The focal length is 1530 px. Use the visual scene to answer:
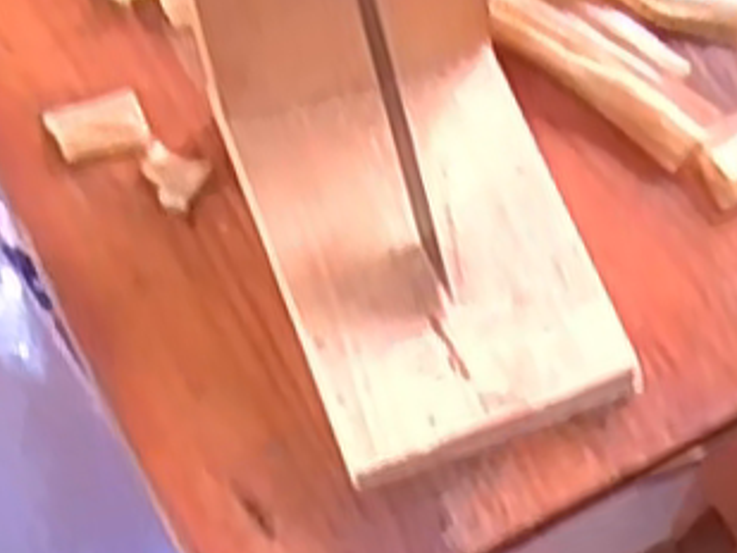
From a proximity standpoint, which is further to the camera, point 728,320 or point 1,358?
point 1,358

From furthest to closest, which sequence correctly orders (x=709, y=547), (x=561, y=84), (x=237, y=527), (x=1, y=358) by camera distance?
(x=709, y=547) > (x=1, y=358) > (x=561, y=84) > (x=237, y=527)

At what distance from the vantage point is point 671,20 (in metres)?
0.428

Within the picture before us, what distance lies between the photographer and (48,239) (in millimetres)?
412

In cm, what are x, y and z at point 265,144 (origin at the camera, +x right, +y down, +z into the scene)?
(-2.7, -3.5, 40.5)

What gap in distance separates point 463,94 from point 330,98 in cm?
3.6

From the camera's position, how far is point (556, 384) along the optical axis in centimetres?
37.2

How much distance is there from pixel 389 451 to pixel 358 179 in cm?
7.5

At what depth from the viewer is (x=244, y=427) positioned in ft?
1.264

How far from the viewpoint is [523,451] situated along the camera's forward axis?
1.250 feet

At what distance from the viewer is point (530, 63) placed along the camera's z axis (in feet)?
1.375

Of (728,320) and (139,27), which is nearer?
(728,320)

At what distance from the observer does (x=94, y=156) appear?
420 millimetres

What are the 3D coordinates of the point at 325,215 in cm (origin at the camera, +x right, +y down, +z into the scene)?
(-1.1, -1.6, 39.5)

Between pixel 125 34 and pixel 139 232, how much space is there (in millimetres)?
64

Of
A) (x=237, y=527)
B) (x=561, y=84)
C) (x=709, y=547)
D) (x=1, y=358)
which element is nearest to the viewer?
(x=237, y=527)

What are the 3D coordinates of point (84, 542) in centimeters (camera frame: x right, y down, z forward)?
(-9.0, 8.4, 48.7)

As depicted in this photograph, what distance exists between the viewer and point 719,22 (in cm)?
42.8

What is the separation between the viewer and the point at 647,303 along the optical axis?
0.397m

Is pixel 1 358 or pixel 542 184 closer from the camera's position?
pixel 542 184

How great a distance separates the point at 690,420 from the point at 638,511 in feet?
1.298

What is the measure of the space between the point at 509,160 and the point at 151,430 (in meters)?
0.115

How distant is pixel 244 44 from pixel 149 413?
9.6cm
